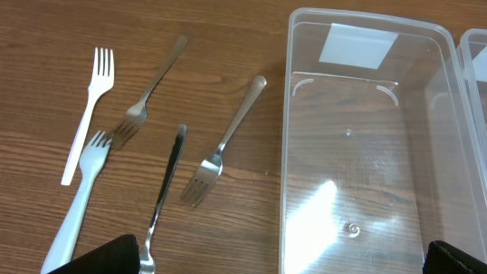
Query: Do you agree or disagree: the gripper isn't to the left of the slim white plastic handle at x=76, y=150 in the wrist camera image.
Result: Agree.
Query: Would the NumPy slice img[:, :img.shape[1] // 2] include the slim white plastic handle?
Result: Yes.
